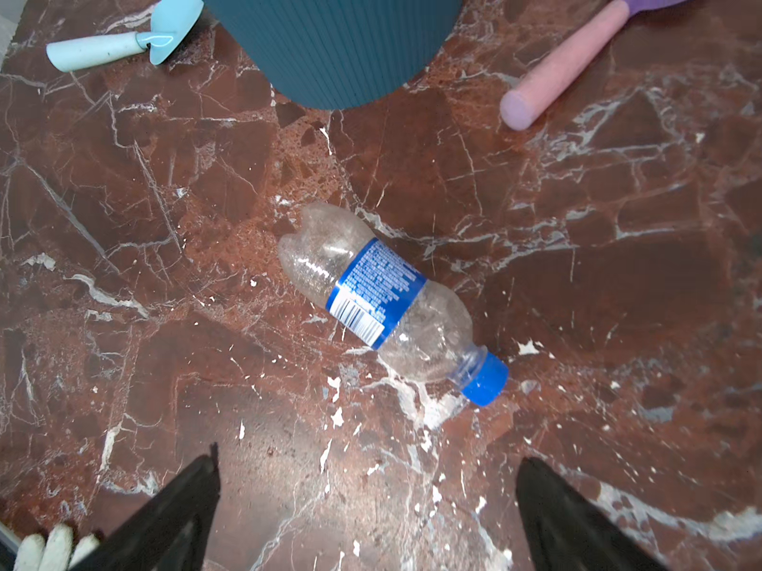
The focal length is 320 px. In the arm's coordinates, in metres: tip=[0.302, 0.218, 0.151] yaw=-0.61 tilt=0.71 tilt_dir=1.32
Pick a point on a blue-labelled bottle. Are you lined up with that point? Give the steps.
Blue-labelled bottle: at (402, 312)
Going straight down, the gripper lands at: (417, 402)
Error right in the image ≈ -0.001 m
Error up in the image ≈ 0.053 m
Image right, in the arm's axes = (cos(yaw), sin(yaw)) = (cos(-0.61), sin(-0.61)) = (0.820, -0.573)
Image up, in the arm's axes = (-sin(yaw), cos(yaw)) = (0.573, 0.820)
Move = error right × image right + error up × image up = -0.001 × (0.820, -0.573) + 0.053 × (0.573, 0.820) = (0.030, 0.044) m
Target = tip + move = (0.302, 0.218) + (0.030, 0.044) = (0.332, 0.262) m
Length of the move = √(0.030² + 0.044²) = 0.053 m
Lined up (within 0.02 m)? 0.053 ≥ 0.02, so no
